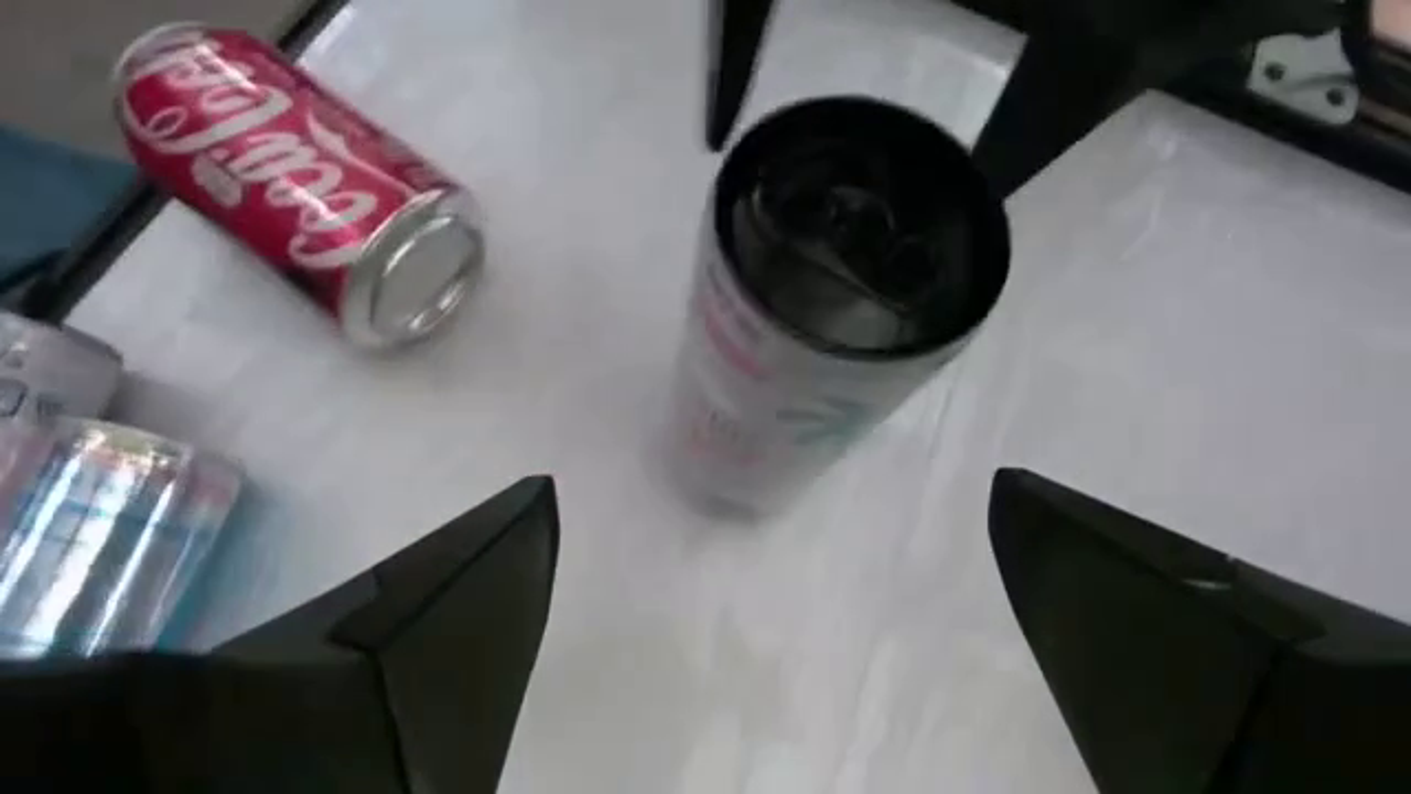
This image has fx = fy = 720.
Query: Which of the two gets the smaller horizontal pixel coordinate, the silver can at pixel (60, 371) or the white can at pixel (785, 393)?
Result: the silver can
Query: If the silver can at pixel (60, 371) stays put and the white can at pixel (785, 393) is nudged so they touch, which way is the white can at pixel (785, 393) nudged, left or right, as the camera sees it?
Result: left
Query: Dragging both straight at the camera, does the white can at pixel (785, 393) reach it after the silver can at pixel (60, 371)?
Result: no
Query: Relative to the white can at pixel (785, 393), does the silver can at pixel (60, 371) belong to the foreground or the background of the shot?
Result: the background
